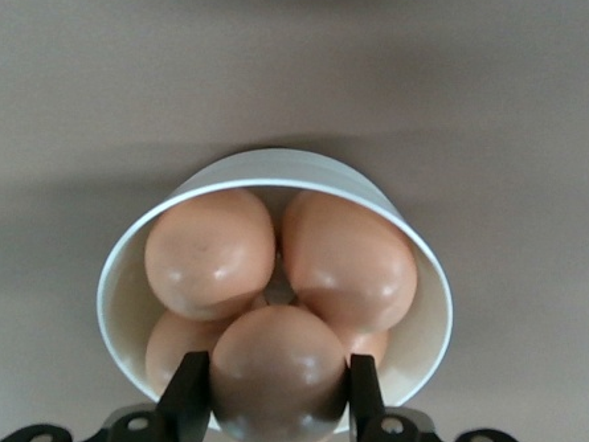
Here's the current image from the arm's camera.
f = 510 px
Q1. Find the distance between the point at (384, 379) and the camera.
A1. Depth: 0.201 metres.

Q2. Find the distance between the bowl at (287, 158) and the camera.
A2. Depth: 0.177 metres.

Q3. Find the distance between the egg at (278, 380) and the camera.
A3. Depth: 0.135 metres.

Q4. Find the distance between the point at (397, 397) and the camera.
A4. Depth: 0.194 metres.

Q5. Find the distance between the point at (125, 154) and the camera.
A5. Depth: 0.194 metres.

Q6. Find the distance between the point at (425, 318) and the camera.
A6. Depth: 0.186 metres.

